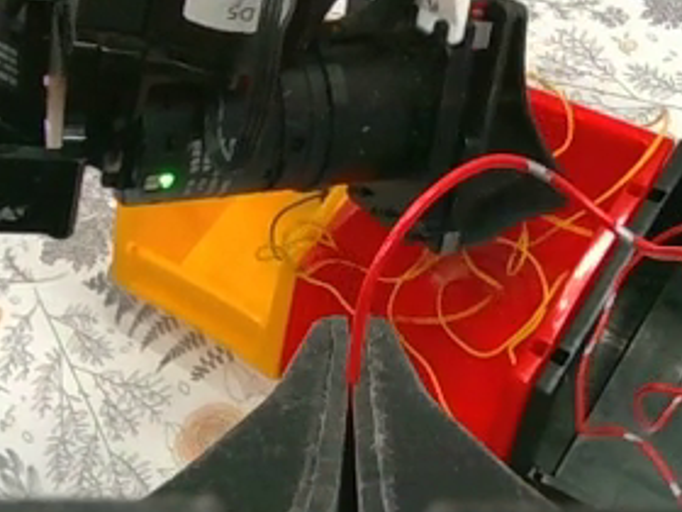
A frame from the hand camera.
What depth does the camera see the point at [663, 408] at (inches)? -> 18
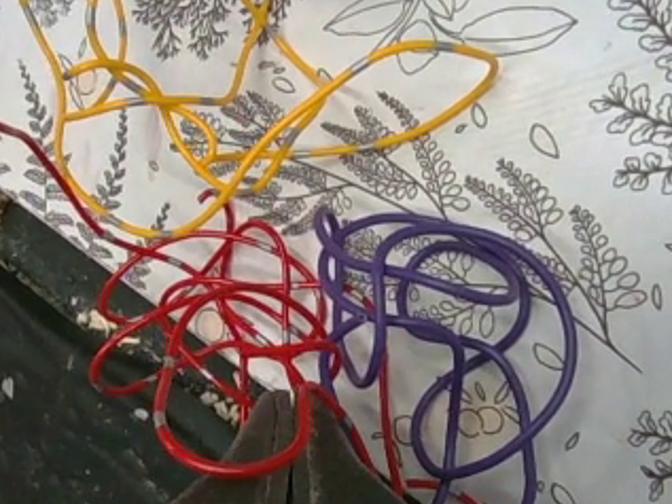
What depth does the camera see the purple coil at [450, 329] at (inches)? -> 6
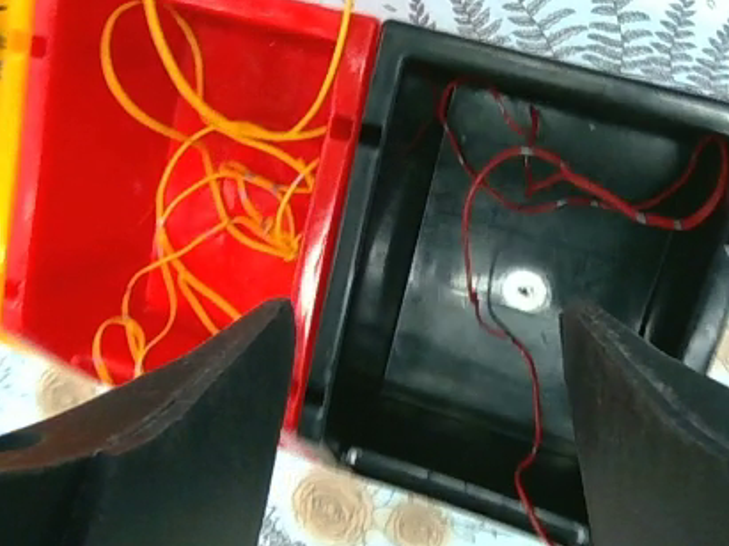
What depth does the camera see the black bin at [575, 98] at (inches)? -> 8
